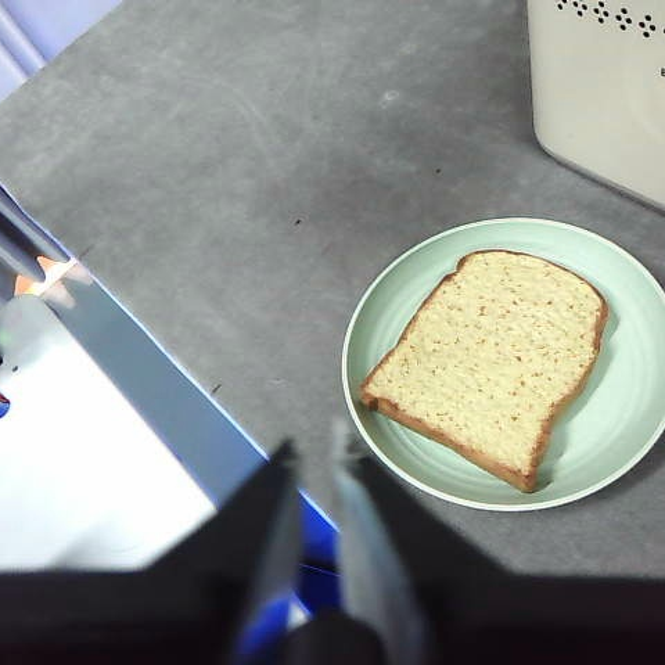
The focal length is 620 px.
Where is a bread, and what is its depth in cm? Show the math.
Pixel: (499, 347)
Edge pixels: (417, 311), (574, 396)
Size in pixels = sqrt((574 - 417)^2 + (396 - 311)^2) = 179 px
Physical size: about 10.9 cm
Depth = focal length * physical size / size in pixels = 620 * 10.9 / 179 = 37.8 cm
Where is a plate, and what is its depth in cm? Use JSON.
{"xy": [619, 416], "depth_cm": 36.0}
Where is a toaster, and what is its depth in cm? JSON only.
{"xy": [644, 82], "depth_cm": 33.8}
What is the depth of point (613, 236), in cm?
42.4
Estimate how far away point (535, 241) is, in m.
0.420
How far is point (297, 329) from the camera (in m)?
0.467
